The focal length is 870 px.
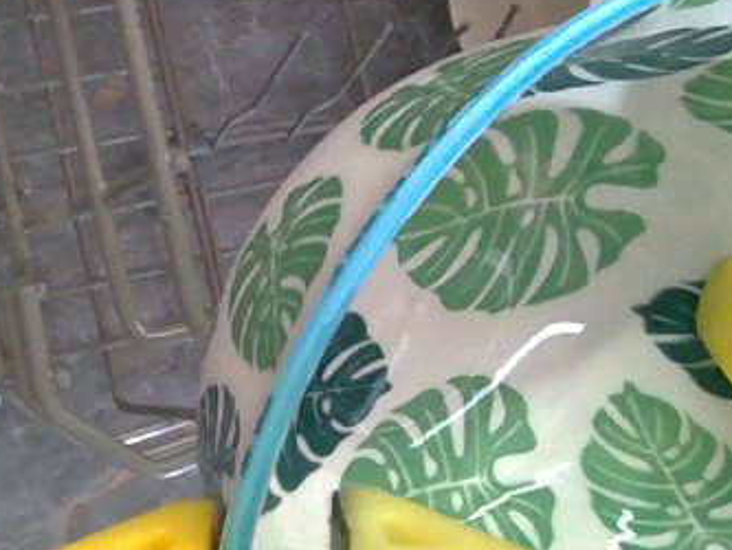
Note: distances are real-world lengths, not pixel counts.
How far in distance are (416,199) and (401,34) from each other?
470 mm

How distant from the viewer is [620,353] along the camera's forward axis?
16.3 cm

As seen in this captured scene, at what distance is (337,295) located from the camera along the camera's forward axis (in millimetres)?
72

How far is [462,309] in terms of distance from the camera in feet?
0.51

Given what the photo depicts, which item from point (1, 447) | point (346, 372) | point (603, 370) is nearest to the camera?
point (346, 372)

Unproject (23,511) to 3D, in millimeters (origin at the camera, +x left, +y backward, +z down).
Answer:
(149, -368, 103)

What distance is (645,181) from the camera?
147mm

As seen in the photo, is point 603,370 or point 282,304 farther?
point 603,370

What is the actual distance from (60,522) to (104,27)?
23.4cm

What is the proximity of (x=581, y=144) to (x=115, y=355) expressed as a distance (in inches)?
11.99

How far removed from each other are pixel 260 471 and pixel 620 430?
0.350ft

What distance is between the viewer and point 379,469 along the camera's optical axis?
0.15 meters

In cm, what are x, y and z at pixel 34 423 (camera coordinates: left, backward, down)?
(14.7, -37.4, 6.6)

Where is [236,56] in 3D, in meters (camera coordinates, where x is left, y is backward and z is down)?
(0.070, -0.453, -0.117)

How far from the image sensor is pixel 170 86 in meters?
0.42

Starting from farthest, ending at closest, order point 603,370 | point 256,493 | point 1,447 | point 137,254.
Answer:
point 137,254
point 1,447
point 603,370
point 256,493

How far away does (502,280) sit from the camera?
0.16m

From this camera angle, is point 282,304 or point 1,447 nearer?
point 282,304

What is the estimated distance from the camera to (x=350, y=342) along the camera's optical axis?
141mm

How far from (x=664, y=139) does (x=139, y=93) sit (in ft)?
0.32

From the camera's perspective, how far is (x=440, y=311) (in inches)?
6.02

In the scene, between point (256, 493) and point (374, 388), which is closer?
point (256, 493)

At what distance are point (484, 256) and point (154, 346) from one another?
0.29 metres
